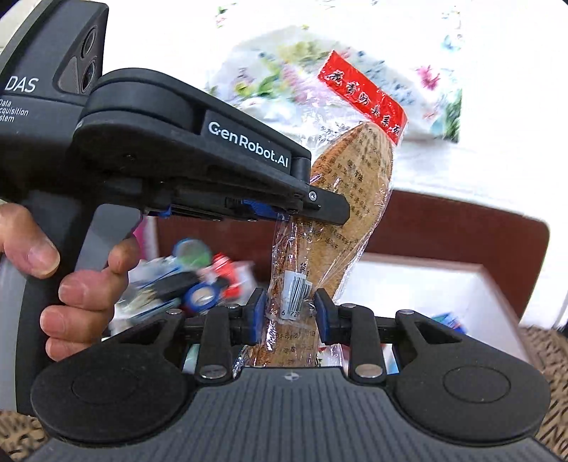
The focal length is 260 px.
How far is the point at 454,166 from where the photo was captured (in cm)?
40.2

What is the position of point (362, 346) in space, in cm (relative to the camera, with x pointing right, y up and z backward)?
(2.0, -3.3, -6.9)

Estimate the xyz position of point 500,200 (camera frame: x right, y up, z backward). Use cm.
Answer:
(40.1, 5.9, -39.2)

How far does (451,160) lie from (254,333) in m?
0.46

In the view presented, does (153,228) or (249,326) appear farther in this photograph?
(153,228)

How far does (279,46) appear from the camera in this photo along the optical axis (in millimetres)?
349

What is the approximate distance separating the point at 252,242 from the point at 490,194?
18.74 inches

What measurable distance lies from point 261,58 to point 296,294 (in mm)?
402

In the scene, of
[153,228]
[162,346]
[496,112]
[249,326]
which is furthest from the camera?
[153,228]

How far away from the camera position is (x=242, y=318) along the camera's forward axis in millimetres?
94

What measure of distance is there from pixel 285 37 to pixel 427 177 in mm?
337

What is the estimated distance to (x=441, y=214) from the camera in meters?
0.40

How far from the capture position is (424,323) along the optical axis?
3.17 inches

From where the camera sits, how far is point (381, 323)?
0.297ft

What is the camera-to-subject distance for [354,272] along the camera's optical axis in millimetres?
456

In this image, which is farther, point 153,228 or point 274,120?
point 153,228

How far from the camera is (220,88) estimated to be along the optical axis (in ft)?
1.35

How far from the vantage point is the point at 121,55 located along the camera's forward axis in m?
0.48

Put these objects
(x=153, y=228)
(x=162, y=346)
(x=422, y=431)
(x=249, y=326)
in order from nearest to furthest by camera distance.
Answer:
(x=422, y=431)
(x=162, y=346)
(x=249, y=326)
(x=153, y=228)

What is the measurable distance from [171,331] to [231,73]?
0.45 m

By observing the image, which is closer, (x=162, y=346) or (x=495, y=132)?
(x=162, y=346)

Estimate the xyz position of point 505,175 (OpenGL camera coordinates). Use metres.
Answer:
(0.407, 0.107, -0.375)

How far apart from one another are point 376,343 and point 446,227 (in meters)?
0.41
